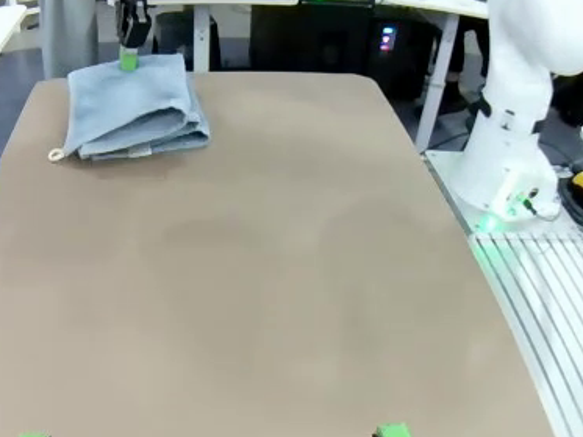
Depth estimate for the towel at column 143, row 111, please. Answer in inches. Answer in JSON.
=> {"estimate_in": 29.1}
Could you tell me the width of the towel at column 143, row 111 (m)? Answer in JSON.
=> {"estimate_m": 0.185}
